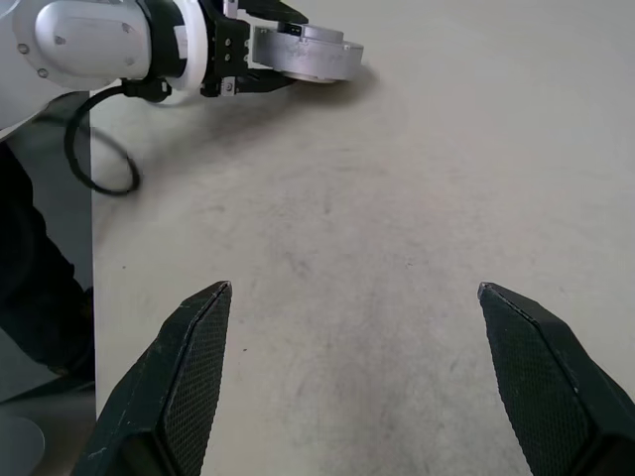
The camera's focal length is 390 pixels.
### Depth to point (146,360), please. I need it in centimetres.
approximately 7.1 centimetres

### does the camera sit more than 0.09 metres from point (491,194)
yes

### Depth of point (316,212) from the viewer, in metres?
approximately 0.235 metres

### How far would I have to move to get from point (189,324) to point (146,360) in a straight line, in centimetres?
approximately 1.0 centimetres

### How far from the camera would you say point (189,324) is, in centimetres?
approximately 7.9 centimetres

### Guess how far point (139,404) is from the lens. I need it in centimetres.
approximately 6.2 centimetres

